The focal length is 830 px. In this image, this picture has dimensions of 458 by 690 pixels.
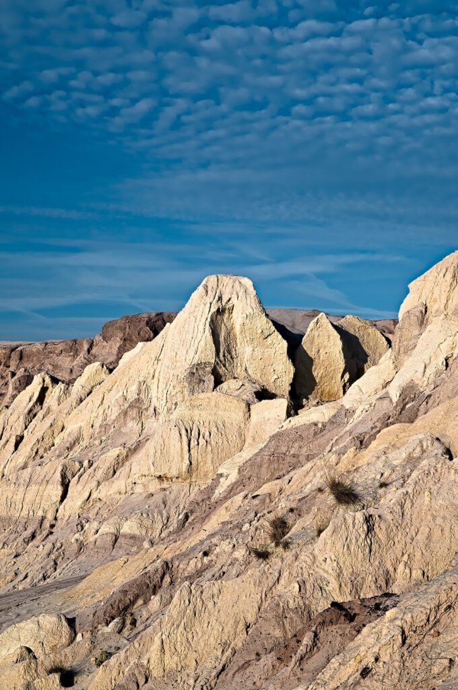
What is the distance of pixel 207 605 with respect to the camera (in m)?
15.4

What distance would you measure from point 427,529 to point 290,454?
32.8 ft

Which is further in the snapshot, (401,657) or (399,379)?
(399,379)

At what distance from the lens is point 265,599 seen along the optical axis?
15.1 metres

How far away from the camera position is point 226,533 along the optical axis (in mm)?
19812

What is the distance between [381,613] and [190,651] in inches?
160

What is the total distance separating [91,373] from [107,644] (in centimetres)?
2259

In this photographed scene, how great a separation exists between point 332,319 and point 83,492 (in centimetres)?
2229

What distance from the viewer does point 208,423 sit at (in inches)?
1108

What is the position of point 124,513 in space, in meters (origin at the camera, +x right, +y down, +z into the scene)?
(-3.37, 5.43, 26.69)

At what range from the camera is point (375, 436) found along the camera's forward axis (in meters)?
20.4

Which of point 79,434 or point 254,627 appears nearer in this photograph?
point 254,627

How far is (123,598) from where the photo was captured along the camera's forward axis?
61.0ft

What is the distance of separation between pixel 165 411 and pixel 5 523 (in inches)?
290

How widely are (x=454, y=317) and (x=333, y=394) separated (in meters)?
9.34

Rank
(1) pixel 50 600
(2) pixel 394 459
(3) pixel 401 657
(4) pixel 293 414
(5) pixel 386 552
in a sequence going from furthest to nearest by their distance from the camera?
(4) pixel 293 414, (1) pixel 50 600, (2) pixel 394 459, (5) pixel 386 552, (3) pixel 401 657

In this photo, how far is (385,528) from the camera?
1452 centimetres

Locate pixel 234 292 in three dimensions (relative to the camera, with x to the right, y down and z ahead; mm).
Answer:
(198, -2047, 32531)

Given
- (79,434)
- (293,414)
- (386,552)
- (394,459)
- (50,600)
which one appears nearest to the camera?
(386,552)

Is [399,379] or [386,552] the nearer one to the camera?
[386,552]

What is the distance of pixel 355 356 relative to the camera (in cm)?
3366

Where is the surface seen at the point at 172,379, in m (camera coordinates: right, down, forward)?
(-2.17, 1.32, 31.59)

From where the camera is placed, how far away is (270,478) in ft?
77.4
